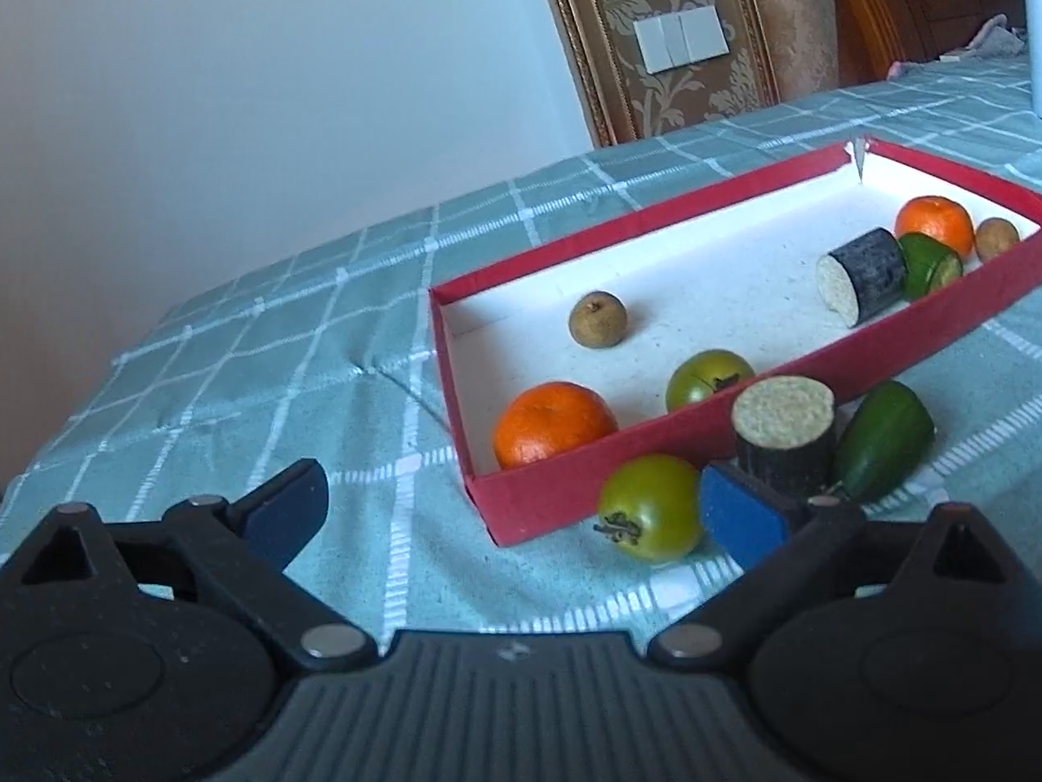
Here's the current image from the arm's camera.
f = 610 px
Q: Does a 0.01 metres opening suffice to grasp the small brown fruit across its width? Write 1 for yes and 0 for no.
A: 0
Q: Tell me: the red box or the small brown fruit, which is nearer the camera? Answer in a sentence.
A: Between the small brown fruit and the red box, the nearer to the camera turns out to be the red box.
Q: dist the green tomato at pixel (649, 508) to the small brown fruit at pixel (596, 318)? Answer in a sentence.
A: The vector from the green tomato to the small brown fruit has a length of 0.132 metres.
